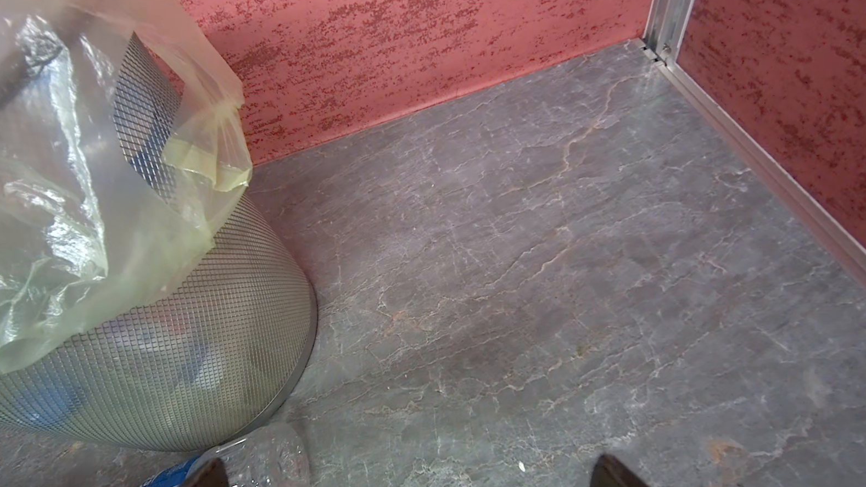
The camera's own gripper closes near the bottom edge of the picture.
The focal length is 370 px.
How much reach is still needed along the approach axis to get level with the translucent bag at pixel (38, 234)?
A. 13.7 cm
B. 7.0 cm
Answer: B.
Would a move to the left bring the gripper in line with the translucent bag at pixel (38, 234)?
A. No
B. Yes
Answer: B.
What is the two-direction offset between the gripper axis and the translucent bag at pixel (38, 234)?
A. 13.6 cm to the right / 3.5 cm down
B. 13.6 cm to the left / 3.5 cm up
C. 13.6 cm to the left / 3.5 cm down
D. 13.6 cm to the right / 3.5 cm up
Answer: B.
